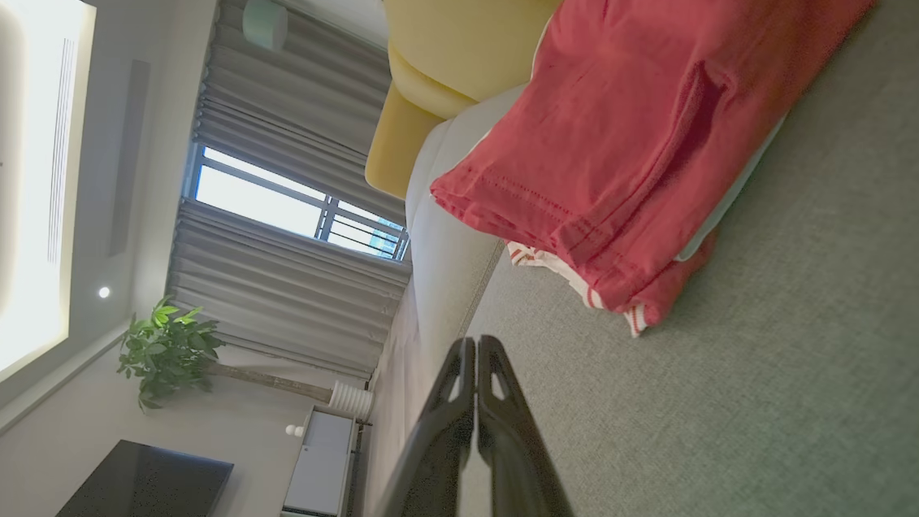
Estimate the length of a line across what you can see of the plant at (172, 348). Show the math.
Physical span ≈ 69.4 cm
Opposite edges: (120, 367), (213, 335)
Apparent span = √((213 - 120)² + (367 - 335)²) = 98 px
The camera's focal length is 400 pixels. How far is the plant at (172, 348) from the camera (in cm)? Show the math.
Distance from the camera = focal length · physical span / apparent span = 400 · 69.4 / 98 = 283.3 cm
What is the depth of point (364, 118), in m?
3.28
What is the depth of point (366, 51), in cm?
309.1
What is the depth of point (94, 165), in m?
2.61
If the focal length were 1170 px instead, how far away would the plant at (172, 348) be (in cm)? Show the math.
Distance from the camera = focal length · physical span / apparent span = 1170 · 69.4 / 98 = 828.6 cm
